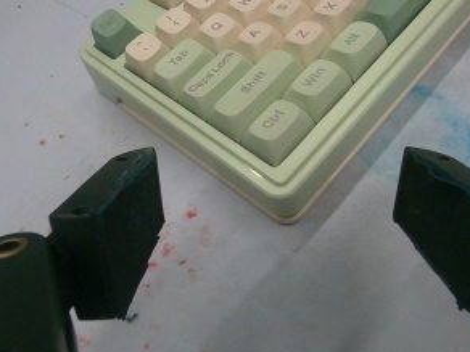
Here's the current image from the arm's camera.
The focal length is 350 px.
The Ctrl key located at (280, 127) has a width of 1 inch.
The camera sees the Ctrl key located at (280, 127) at a depth of 5 inches.
